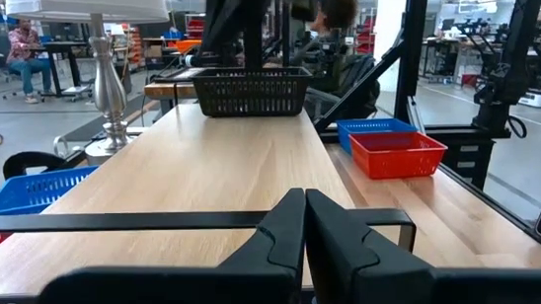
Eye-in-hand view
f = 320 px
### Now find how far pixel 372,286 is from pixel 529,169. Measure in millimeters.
3670 mm

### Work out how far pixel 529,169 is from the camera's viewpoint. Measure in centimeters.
284.4 cm

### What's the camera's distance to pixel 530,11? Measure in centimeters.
64.6 cm

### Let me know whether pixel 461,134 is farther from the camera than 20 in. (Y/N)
Y

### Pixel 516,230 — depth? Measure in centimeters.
43.2 cm

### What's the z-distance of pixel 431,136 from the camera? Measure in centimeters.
78.1 cm

